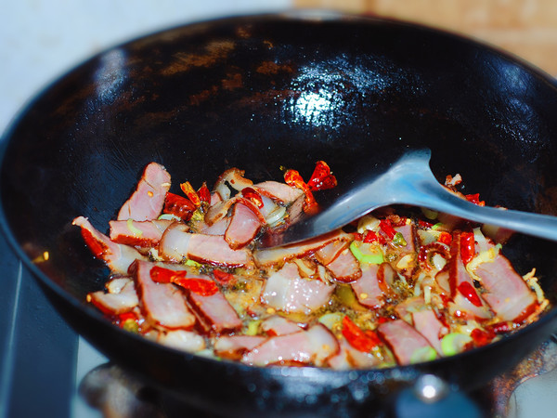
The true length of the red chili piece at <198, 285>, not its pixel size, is 1 inch.
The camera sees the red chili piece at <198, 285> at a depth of 16 inches.
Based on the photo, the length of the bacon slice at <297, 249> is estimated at 2 inches.
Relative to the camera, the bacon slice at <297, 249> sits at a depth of 18 inches.
